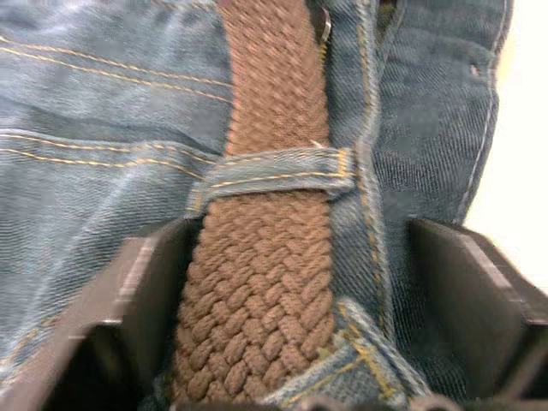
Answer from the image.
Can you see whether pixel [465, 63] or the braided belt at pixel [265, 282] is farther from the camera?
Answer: pixel [465, 63]
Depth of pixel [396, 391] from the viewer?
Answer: 6.4 centimetres
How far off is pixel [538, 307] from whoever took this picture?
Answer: 5.9 centimetres
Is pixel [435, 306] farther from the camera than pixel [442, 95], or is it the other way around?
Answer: pixel [442, 95]
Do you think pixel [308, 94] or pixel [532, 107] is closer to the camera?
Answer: pixel [308, 94]
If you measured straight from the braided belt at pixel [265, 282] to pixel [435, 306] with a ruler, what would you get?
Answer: 4.5 centimetres
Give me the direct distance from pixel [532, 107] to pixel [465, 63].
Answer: 3.0 centimetres
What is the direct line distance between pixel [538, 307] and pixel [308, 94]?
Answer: 7.5 centimetres
